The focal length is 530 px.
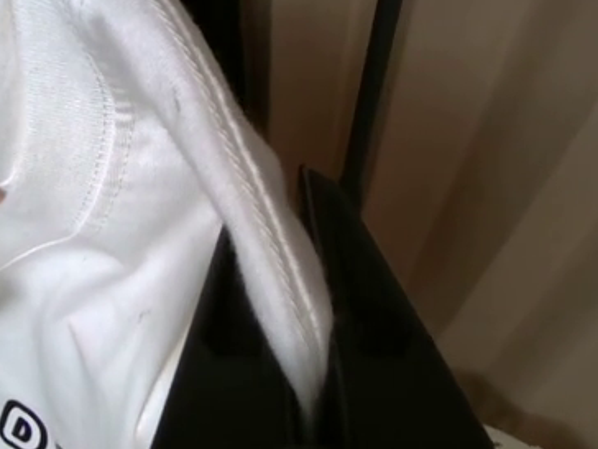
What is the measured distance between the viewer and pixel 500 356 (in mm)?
1058

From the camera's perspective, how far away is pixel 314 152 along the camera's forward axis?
2.999 feet

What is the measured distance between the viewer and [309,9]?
72.7cm

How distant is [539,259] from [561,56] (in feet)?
1.09

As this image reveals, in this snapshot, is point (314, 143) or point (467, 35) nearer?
point (467, 35)

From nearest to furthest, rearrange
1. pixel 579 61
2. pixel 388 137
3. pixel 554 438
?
pixel 579 61
pixel 388 137
pixel 554 438

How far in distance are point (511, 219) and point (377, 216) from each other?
22.0 centimetres

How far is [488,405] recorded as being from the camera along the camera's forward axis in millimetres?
1182

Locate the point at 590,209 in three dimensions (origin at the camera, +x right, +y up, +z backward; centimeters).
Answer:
(38.4, 2.0, -73.8)

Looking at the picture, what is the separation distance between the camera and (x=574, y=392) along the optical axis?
1.01 m

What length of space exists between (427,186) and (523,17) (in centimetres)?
31.3

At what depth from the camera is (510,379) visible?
108.7cm

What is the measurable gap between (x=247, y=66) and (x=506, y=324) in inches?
25.14

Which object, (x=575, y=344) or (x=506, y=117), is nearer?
(x=506, y=117)

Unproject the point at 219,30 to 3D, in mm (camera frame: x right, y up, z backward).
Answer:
(-114, 277, -743)

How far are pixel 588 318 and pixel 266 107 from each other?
0.61 m

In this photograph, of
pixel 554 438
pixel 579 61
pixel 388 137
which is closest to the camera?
pixel 579 61

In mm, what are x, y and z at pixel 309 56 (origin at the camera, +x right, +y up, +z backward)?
(15, 249, -788)

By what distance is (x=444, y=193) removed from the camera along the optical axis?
863 millimetres

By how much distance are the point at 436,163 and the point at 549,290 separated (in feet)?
0.90

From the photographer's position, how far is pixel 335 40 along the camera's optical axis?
2.455 feet

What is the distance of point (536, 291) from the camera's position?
893 mm
